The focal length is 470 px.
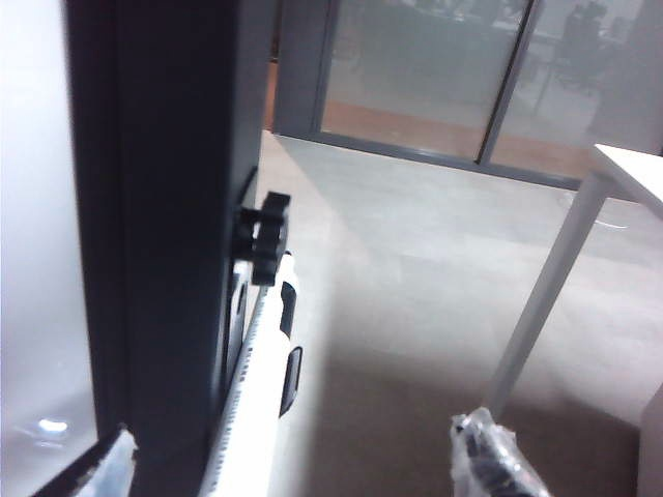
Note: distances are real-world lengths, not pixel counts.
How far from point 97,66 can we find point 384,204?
7.279 feet

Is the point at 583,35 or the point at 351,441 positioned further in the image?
the point at 583,35

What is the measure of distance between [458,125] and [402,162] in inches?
15.11

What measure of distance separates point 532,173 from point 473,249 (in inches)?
39.92

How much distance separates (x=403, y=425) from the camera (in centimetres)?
120.8

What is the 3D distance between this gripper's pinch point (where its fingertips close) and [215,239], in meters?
0.042

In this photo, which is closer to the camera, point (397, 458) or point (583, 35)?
point (397, 458)

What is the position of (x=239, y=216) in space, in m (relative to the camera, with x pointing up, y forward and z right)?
(0.007, 0.103, -0.021)

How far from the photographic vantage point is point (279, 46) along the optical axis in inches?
93.34

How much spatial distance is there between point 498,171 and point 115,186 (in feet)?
9.582

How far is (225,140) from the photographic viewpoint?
3.47 inches

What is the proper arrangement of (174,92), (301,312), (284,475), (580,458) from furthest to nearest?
(301,312)
(580,458)
(284,475)
(174,92)

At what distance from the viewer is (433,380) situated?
1.355m

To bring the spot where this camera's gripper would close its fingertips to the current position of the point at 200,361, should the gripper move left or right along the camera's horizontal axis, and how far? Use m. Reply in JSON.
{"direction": "left", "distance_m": 0.025}

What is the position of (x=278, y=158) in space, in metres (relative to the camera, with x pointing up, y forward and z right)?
(0.469, 2.504, -0.315)

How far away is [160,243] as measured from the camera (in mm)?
99

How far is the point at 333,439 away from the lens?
3.738 ft

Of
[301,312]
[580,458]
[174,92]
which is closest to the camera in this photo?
[174,92]

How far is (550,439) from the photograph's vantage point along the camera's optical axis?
124.4cm

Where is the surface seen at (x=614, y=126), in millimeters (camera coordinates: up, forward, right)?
(666, 2623, 1537)

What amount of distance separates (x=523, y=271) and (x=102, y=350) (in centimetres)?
202.7

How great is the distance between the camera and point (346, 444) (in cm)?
113.4

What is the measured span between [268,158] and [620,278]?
1.758 m

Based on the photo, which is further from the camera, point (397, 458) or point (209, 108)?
point (397, 458)

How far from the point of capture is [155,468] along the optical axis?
13.8 cm

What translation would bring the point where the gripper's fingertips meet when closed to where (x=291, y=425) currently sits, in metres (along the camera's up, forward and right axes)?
(-0.398, 1.059, -0.103)

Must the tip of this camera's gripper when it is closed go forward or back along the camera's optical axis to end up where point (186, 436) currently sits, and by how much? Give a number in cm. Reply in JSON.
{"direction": "forward", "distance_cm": 3.3}
